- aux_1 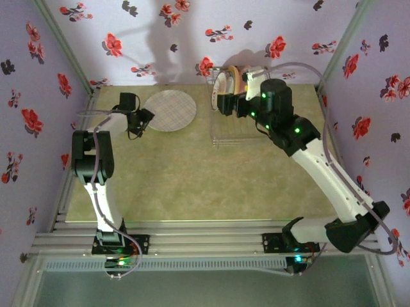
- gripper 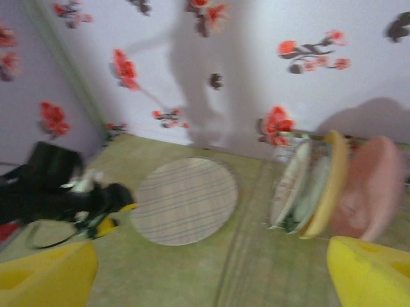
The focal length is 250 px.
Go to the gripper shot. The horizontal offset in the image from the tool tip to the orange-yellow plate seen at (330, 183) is seventeen centimetres right.
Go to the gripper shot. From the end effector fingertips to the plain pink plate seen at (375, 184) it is thirty-nine centimetres.
